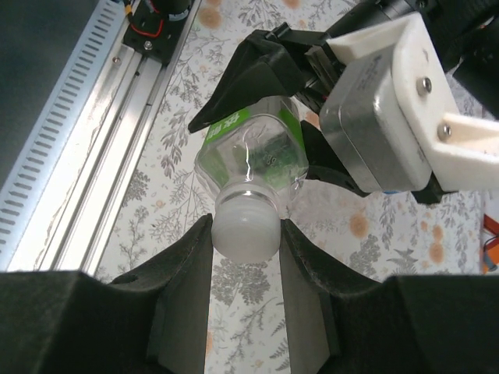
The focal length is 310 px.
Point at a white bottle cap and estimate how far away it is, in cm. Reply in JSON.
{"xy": [246, 222], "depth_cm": 13.4}
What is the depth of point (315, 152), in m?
0.206
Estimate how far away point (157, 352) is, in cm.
6.4
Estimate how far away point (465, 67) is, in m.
0.170
